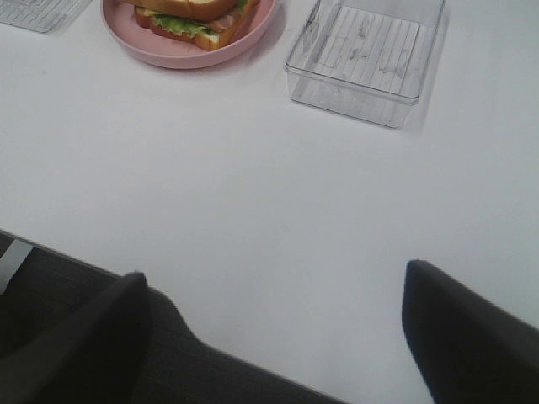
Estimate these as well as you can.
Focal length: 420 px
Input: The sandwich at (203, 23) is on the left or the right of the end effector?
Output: Should be left.
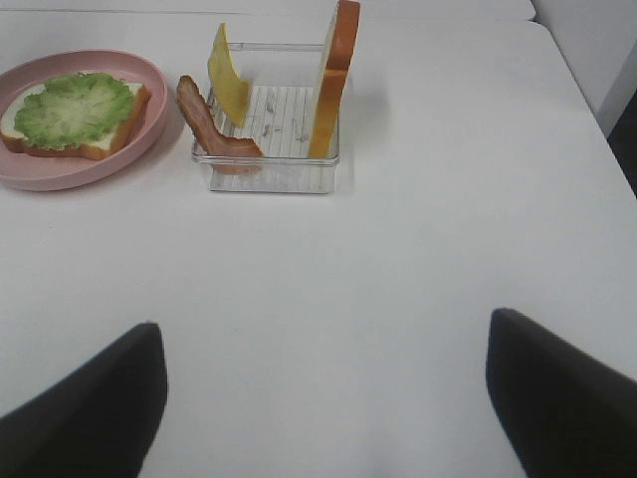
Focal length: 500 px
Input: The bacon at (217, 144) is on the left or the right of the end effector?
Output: Should be left.
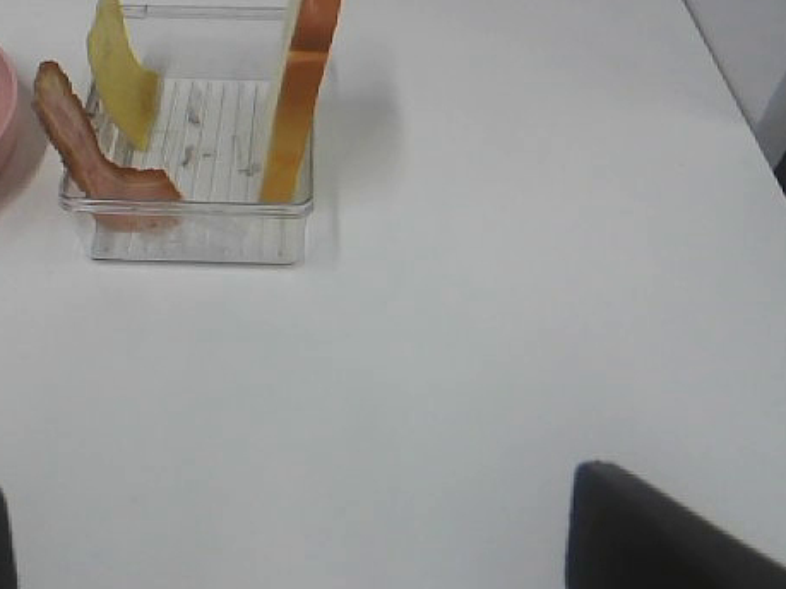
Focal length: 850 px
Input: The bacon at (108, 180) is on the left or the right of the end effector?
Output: Should be left.
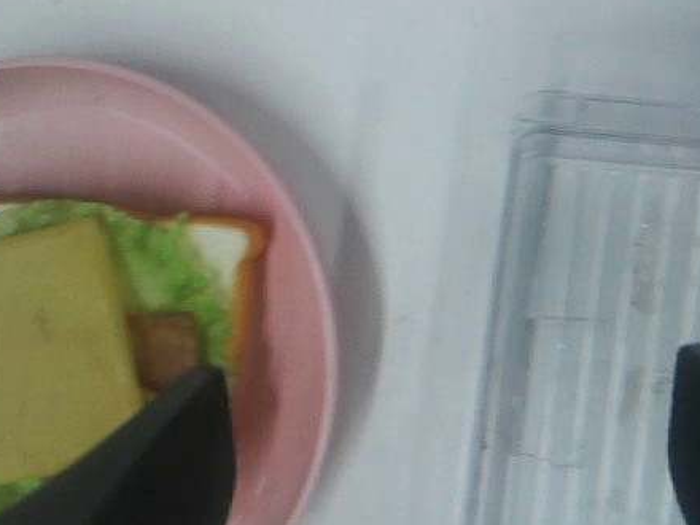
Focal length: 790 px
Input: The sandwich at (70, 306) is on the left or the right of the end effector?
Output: Should be left.
